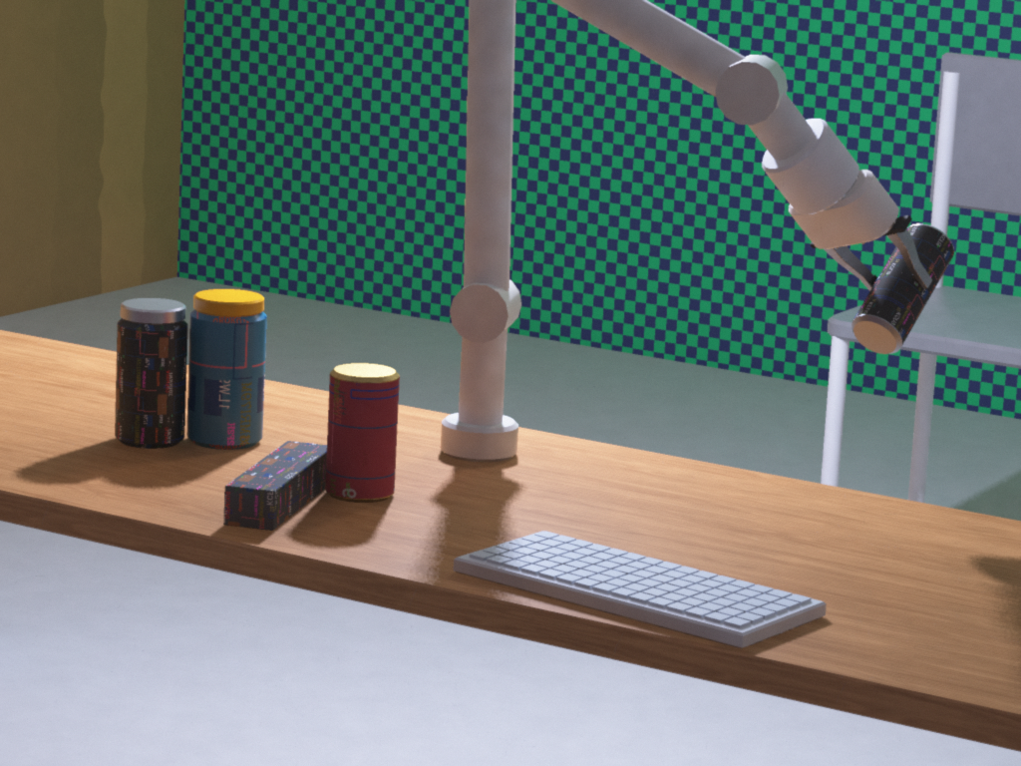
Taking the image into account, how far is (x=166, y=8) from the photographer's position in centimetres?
696.1

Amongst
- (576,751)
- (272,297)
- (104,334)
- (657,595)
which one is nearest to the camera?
(657,595)

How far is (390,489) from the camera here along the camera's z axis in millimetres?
2840

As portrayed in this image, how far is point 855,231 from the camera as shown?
2.841 metres

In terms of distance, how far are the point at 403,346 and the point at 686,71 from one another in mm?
3739

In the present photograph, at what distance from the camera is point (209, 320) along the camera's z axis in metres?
2.969

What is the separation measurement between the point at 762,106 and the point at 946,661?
59.8cm

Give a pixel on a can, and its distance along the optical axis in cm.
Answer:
(362, 433), 280.9 cm

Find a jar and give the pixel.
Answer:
(226, 369)

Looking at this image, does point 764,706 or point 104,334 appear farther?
point 104,334

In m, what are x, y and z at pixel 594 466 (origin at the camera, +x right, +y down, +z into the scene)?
(0.085, 0.084, 3.013)

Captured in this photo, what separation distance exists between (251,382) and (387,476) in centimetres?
23.1

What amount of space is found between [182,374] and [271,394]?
26.9 centimetres

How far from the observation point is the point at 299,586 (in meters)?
2.647

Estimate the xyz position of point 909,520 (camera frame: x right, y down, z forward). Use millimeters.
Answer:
(383, 132, 2871)

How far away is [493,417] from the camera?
3012mm

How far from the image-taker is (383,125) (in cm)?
680.1

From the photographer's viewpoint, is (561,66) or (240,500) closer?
(240,500)

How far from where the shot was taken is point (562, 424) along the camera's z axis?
19.324ft
